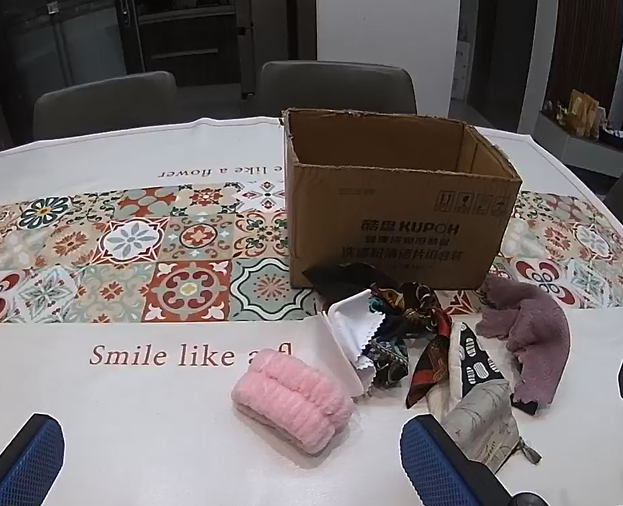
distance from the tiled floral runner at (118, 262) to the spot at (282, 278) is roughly 8.3 inches
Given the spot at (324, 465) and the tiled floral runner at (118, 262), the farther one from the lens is the tiled floral runner at (118, 262).
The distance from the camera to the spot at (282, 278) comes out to 18.5 inches.
